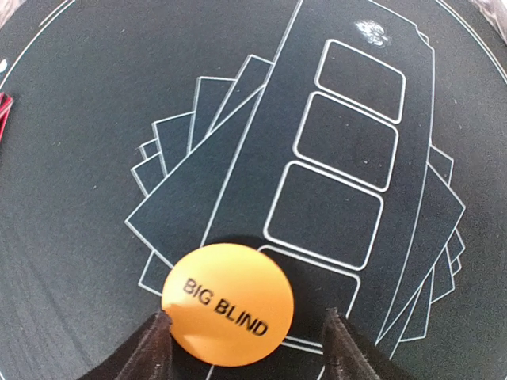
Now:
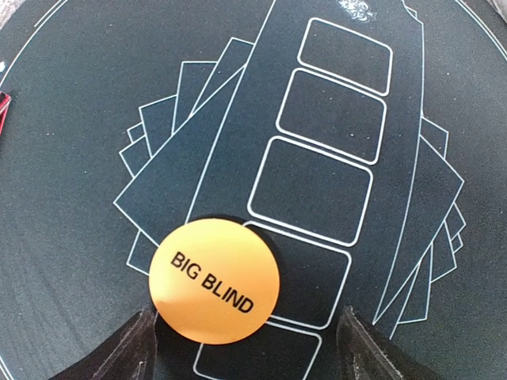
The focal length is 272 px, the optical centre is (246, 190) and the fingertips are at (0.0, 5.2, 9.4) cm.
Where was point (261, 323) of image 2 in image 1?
[275, 345]
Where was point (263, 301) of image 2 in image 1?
[277, 323]
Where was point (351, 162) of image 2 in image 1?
[364, 189]
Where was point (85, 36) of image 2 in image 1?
[95, 39]
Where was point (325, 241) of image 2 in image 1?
[337, 265]
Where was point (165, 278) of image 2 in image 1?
[178, 300]
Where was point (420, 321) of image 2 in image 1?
[419, 338]
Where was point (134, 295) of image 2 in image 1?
[145, 315]
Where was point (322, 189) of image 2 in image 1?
[336, 215]
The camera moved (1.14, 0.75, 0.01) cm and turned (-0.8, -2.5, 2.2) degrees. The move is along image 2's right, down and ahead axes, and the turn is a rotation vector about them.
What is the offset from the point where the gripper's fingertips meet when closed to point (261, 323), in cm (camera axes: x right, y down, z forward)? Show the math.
In image 1: (275, 345)
Lens distortion: too large to triangulate
Depth: about 9.1 cm
Right of the camera: about 0.5 cm
Down from the camera: about 4.9 cm
From the fingertips = (right, down, depth) - fingertips = (0.5, 4.9, 9.1) - (0.0, 5.2, 9.4) = (0.5, -0.3, -0.3) cm
Between the fingers? yes
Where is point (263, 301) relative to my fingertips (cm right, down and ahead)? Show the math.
In image 1: (277, 323)
Lens distortion: large, but it has little effect on this depth
Corrected for the turn = (277, 323) rotated by (0.8, 2.5, -2.2) degrees = (294, 318)
Parallax in x = 294 - 263 = 31 px
Pixels from centre = 294 - 246 = 48 px
Depth = (focal length * move right - pixels from centre * move ahead) / parallax = (272 * 1.14 - 48 * 0.01) / 31 = (310.08 - 0.48) / 31 = 309.6 / 31 = 10.0 cm
Right of the camera: about 0.7 cm
Down from the camera: about 4.3 cm
From the fingertips = (right, down, depth) - fingertips = (0.7, 4.3, 10.0) - (0.0, 5.2, 9.4) = (0.7, -0.9, 0.6) cm
Between the fingers? maybe
